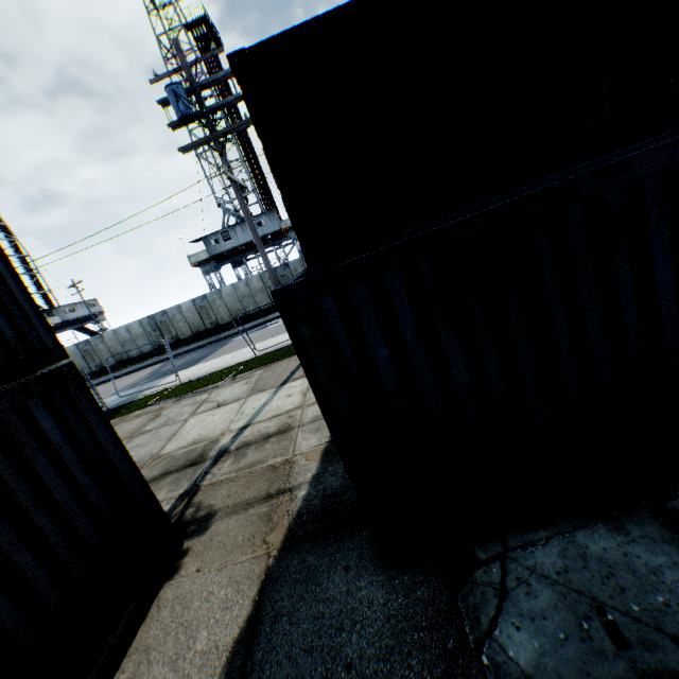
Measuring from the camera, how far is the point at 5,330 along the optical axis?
5062 millimetres

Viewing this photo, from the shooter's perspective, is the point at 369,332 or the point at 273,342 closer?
the point at 369,332

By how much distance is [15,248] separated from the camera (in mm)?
42250

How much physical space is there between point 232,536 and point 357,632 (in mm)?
2399

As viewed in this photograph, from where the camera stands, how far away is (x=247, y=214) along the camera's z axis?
10.6m

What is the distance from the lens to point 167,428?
10203 mm

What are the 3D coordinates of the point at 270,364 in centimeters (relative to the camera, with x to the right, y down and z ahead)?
(-264, 95, 1289)

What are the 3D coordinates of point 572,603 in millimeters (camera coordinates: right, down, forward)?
(1819, 2060, 2652)

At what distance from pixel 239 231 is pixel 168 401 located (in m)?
20.7

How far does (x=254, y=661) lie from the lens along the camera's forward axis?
309 centimetres

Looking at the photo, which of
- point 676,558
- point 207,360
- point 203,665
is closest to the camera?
point 676,558

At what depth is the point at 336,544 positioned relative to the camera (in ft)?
13.0

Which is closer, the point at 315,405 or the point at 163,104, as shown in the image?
the point at 315,405

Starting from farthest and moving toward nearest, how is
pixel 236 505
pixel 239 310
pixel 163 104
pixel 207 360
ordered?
pixel 239 310, pixel 207 360, pixel 163 104, pixel 236 505

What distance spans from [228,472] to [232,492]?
744 millimetres

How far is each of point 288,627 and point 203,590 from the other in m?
1.39

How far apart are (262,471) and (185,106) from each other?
385 inches

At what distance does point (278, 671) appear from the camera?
9.67ft

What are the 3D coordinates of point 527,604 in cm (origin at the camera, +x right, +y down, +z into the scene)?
(153, 214, 275)

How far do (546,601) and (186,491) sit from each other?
583 cm

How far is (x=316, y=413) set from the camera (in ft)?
24.5

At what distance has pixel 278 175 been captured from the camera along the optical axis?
498 centimetres

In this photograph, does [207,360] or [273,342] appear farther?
[207,360]
